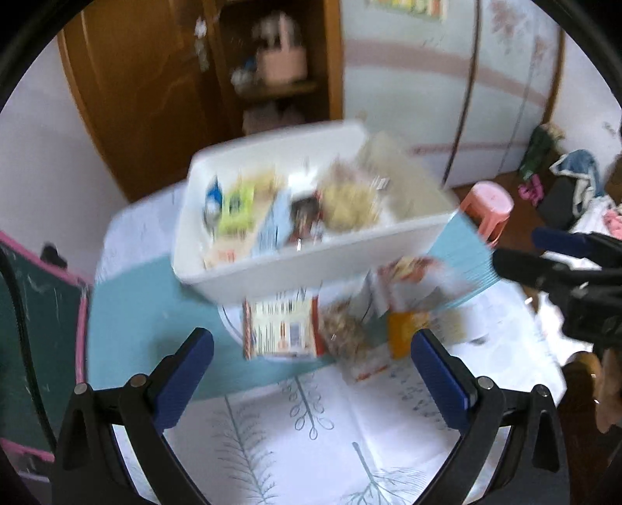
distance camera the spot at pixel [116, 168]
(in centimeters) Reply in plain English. In camera coordinates, the spot at pixel [116, 168] has a depth of 107.1 centimeters.
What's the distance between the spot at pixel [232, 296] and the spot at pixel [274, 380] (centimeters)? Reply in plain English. The spot at pixel [232, 296] and the spot at pixel [274, 380] are 10.1 centimeters apart.
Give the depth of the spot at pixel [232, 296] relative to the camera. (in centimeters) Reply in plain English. The spot at pixel [232, 296] appears at a camera distance of 25.4 centimeters.
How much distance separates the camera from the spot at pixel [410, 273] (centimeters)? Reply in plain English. The distance from the camera to the spot at pixel [410, 273] is 21.8 centimeters.
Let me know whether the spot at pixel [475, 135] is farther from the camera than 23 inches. Yes.
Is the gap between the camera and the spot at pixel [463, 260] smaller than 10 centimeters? No.
